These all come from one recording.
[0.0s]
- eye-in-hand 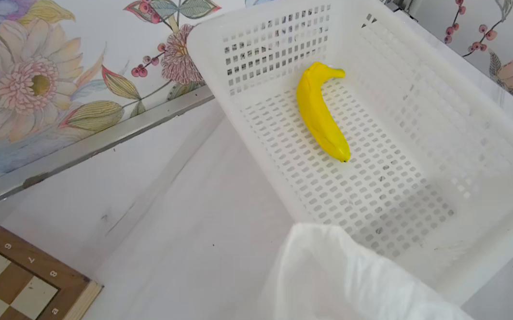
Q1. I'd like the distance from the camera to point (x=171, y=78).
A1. About 46.1 cm.

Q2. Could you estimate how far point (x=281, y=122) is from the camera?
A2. About 43.6 cm.

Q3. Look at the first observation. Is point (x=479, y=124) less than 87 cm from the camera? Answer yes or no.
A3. Yes.

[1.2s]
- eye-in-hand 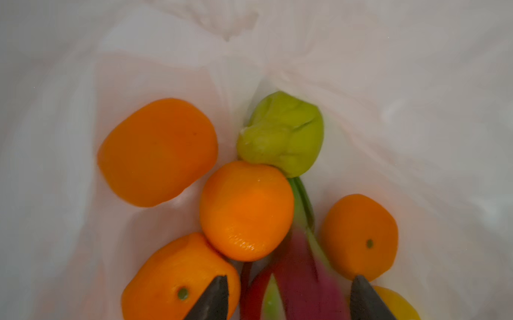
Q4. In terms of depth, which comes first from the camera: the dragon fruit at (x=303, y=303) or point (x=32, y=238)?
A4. The dragon fruit at (x=303, y=303).

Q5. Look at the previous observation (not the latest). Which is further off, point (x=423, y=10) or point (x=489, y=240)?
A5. Point (x=423, y=10).

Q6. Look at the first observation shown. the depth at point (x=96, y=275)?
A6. About 32.6 cm.

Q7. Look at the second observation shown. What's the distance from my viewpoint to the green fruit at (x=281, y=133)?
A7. About 19.3 cm.

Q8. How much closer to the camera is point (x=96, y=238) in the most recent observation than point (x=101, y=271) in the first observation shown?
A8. 12.1 cm.

